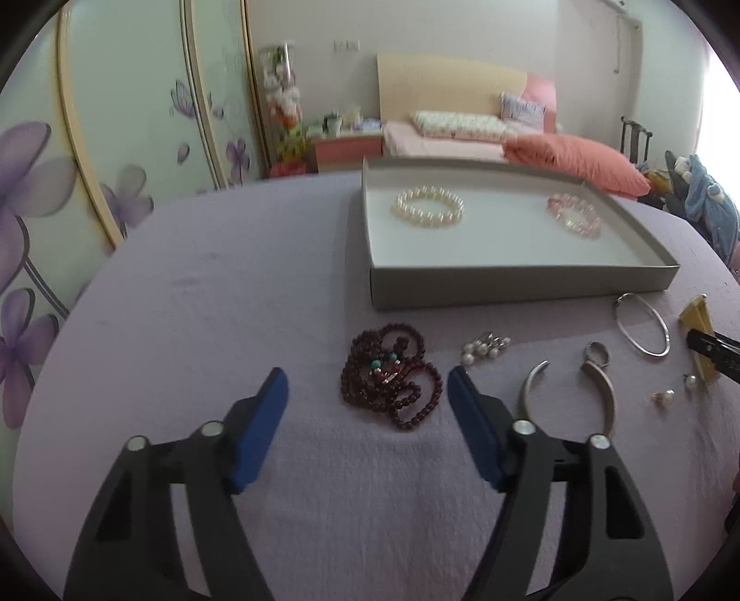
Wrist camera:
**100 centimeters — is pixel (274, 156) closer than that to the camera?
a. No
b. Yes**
a

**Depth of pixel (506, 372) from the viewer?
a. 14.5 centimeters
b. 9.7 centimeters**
a

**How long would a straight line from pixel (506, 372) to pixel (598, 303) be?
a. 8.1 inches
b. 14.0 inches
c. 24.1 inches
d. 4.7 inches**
d

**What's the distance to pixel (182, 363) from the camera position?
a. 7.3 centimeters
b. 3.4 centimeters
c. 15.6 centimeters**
c

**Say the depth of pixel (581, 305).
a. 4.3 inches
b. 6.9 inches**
b

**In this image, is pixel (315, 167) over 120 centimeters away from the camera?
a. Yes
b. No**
a

